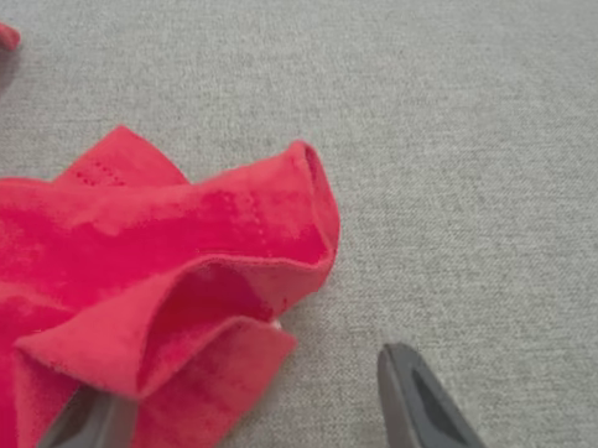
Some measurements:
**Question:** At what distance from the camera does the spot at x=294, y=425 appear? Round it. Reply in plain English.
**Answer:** The camera depth at the spot at x=294, y=425 is 13 centimeters.

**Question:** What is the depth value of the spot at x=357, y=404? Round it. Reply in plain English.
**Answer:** The spot at x=357, y=404 lies at roughly 13 centimeters from the camera.

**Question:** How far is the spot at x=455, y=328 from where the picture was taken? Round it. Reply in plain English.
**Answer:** The picture puts the spot at x=455, y=328 at a depth of 15 centimeters.

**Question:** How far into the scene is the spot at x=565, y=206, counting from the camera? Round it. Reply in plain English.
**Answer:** Along the camera's viewing axis, the spot at x=565, y=206 is 18 centimeters out.

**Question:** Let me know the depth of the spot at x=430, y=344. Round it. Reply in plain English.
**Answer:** Measured from the camera, the spot at x=430, y=344 is 14 centimeters away.

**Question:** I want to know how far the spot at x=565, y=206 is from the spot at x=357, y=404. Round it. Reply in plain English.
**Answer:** As the crow flies, the spot at x=565, y=206 to the spot at x=357, y=404 is 9 centimeters.

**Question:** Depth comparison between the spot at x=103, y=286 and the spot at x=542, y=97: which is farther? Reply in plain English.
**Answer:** As for the spot at x=103, y=286 and the spot at x=542, y=97, the farther away is the spot at x=542, y=97.

